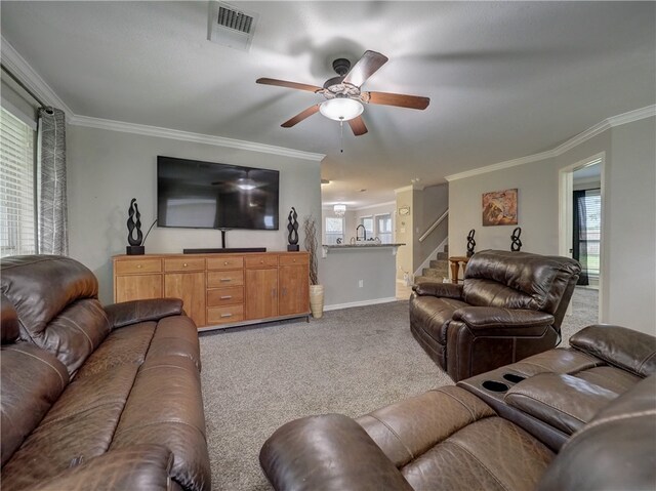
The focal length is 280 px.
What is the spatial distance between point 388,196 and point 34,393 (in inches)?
332

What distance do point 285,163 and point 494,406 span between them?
12.4ft

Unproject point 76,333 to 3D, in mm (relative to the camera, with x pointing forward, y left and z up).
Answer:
(1460, 1303, -456)

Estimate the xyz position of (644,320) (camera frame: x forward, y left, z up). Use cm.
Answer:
(296, -332, -79)

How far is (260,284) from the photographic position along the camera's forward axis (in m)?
3.45

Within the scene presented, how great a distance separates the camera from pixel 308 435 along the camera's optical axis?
26.7 inches

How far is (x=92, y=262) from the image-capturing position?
3.09 meters

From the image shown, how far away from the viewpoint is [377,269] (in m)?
4.96

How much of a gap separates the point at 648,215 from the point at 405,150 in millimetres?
2698

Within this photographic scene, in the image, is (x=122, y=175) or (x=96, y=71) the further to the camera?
(x=122, y=175)

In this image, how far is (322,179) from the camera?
20.0ft

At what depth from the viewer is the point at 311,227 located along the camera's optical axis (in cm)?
429

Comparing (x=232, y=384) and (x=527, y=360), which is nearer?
(x=527, y=360)

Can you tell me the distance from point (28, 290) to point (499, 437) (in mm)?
2011

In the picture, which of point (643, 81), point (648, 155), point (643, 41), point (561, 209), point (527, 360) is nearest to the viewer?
point (527, 360)

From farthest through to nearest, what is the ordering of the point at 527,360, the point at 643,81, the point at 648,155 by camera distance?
the point at 648,155
the point at 643,81
the point at 527,360

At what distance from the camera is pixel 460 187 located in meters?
5.58

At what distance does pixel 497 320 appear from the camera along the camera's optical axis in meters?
1.96

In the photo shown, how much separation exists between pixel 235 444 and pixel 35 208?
2.67 metres

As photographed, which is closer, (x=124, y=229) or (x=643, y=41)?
(x=643, y=41)

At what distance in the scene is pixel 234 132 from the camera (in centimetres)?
344

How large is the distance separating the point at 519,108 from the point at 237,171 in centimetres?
325

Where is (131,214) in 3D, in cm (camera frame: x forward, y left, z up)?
(309, 215, 34)
